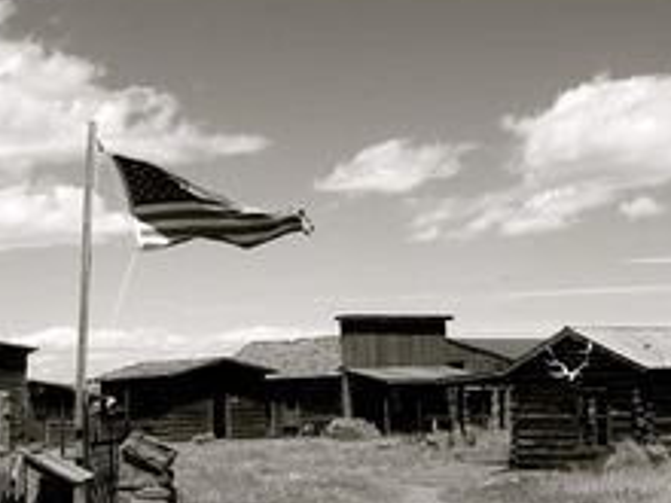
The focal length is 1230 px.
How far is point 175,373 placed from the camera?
51.0 m

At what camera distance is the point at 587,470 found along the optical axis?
3091 cm

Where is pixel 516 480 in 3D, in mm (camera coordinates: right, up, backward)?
(4005, -5196, -28795)

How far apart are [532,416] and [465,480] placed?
346 cm

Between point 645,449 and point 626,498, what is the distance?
995cm

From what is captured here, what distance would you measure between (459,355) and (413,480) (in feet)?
109

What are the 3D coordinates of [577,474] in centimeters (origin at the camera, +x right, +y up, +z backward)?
(542, -512, -2938)

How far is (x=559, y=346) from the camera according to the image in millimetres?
33920

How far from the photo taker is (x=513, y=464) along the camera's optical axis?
3388 centimetres

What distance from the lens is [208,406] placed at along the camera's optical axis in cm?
5258

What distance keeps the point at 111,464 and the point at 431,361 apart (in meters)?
44.8

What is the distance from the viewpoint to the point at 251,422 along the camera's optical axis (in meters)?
53.2

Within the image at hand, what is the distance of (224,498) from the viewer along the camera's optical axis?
2346 centimetres

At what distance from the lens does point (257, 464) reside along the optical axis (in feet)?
114

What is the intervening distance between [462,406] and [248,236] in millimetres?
36461

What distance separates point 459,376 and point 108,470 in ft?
117

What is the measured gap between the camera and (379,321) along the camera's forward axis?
2302 inches

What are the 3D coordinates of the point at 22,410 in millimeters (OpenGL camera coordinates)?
(-10593, -5419, -40856)
